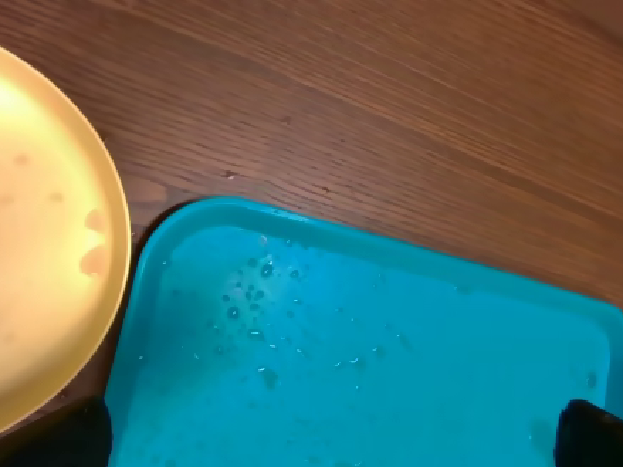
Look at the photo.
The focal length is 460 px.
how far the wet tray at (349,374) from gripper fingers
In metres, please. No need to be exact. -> 0.21 m
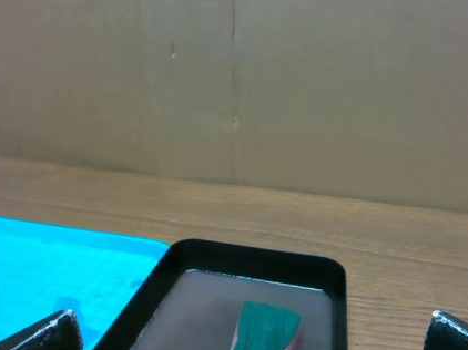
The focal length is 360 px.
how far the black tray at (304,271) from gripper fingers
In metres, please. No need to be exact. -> 0.30 m
